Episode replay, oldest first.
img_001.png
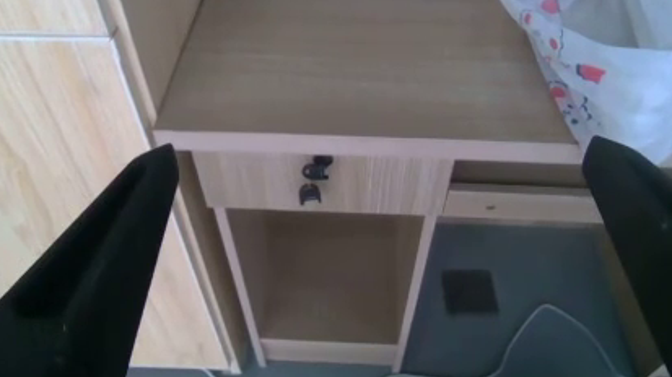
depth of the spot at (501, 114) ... 54.3cm
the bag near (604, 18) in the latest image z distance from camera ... 60.3cm
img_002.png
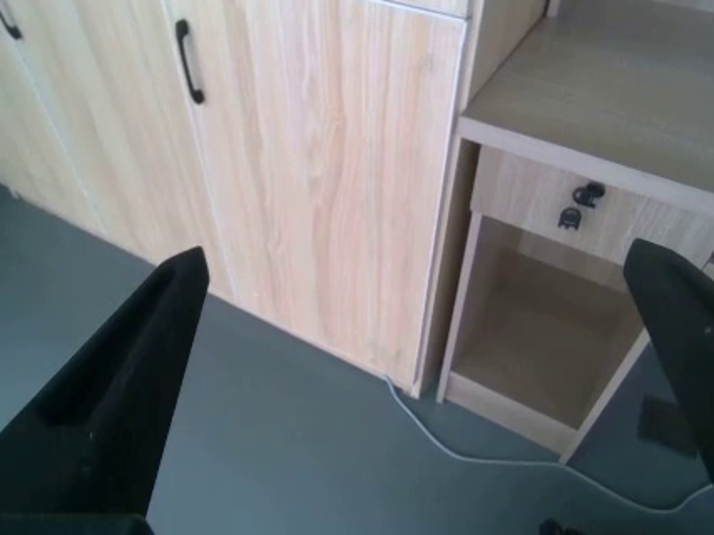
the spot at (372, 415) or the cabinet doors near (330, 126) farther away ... the spot at (372, 415)
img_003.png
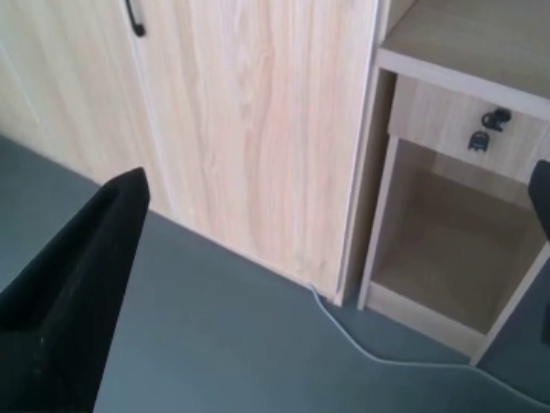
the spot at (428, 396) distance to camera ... 96.8cm
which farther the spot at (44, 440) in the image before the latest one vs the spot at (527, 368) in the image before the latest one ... the spot at (527, 368) in the image before the latest one
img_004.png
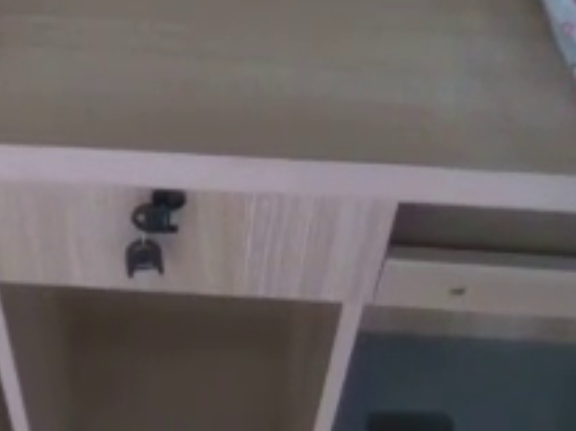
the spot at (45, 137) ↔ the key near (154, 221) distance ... 8.2cm
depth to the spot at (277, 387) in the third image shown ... 99.1cm
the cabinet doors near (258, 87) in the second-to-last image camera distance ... 74.6cm
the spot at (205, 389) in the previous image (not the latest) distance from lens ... 99.4cm
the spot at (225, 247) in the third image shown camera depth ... 119.2cm
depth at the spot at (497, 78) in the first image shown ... 57.8cm
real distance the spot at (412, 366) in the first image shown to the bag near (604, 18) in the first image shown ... 68.4cm
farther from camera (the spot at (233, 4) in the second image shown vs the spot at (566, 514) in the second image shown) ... the spot at (566, 514) in the second image shown
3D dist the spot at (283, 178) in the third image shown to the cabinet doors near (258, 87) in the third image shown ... 17.4cm
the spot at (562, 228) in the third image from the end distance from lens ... 65.4cm
